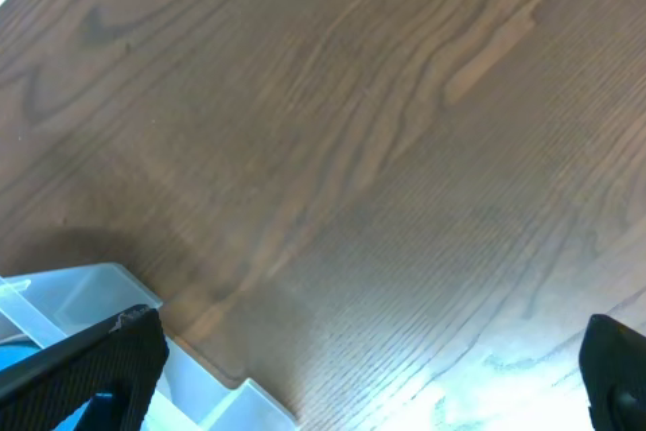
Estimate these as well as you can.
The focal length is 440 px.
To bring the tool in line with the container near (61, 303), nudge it left.
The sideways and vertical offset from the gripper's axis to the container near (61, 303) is 22 cm left and 13 cm down.
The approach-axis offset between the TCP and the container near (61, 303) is 17 cm.
